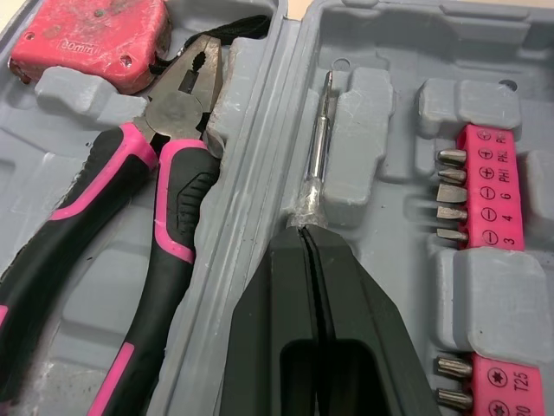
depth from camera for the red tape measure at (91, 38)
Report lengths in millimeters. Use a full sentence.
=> The camera depth at the red tape measure at (91, 38) is 145 mm.
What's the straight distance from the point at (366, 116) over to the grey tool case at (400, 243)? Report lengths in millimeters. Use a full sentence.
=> A straight line from the point at (366, 116) to the grey tool case at (400, 243) would be 47 mm long.
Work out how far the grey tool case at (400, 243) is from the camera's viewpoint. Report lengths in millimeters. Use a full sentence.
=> The distance from the camera to the grey tool case at (400, 243) is 115 mm.
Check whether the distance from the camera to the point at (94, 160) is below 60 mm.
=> No
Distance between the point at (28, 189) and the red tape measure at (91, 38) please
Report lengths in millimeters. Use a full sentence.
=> Measured point to point, the point at (28, 189) and the red tape measure at (91, 38) are 70 mm apart.
